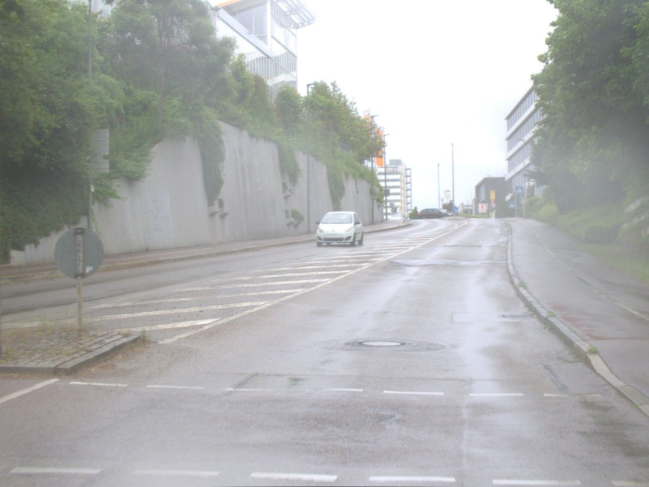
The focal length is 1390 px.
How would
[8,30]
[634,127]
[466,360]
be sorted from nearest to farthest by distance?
[466,360] → [8,30] → [634,127]

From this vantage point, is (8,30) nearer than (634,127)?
Yes

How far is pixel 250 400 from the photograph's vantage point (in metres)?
11.4

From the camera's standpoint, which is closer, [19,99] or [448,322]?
[448,322]

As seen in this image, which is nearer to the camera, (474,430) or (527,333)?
(474,430)

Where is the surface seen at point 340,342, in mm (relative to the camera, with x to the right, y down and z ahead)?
(185, 1173, 16640)

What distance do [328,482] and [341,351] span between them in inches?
312

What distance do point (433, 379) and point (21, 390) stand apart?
3.79 metres

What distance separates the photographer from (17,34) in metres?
35.0

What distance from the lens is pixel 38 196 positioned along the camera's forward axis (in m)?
39.8

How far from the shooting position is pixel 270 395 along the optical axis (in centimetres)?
1203

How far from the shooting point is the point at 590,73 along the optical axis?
137 feet

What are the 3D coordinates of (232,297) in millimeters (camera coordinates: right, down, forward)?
(-1685, 982, 25484)

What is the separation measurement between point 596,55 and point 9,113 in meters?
16.9

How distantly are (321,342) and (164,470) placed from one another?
8220 mm

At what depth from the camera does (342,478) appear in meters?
8.14

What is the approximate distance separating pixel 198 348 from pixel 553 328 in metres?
5.35

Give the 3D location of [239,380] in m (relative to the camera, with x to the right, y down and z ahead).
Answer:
(-0.79, 1.26, 12.95)

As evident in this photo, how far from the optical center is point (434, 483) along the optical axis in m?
8.10

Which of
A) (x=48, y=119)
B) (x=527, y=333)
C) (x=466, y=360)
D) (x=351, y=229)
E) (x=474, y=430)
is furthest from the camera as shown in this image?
(x=351, y=229)

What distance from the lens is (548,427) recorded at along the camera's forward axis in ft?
34.1

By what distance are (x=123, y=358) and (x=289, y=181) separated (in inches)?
2192

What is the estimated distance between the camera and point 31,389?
12.0 metres
